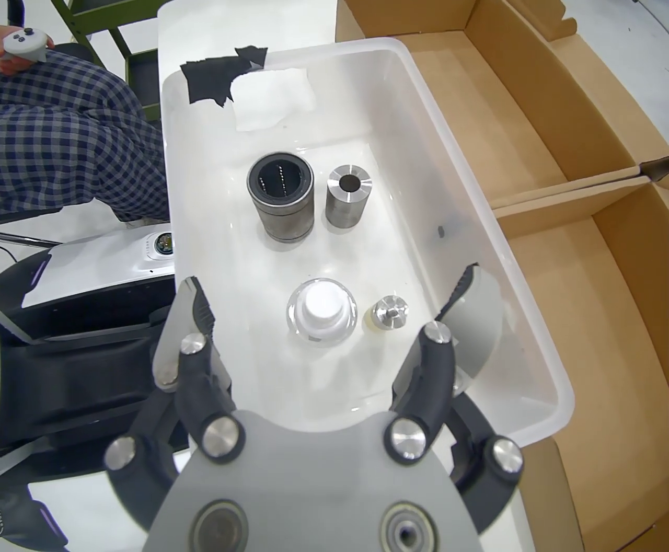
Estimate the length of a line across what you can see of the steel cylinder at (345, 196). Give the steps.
Physical size ≈ 3.5 cm
Edges: (327, 189), (365, 204)
Apparent size = √((365 − 327)² + (204 − 189)²) = 41 px
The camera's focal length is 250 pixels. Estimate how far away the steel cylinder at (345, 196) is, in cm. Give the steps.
Distance = focal length × physical size / apparent size = 250 × 3.5 / 41 = 21.3 cm
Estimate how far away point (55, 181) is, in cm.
38.1
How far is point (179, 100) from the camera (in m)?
0.192
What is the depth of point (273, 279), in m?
0.241
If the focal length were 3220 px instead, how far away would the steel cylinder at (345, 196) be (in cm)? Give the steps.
Distance = focal length × physical size / apparent size = 3220 × 3.5 / 41 = 274.9 cm
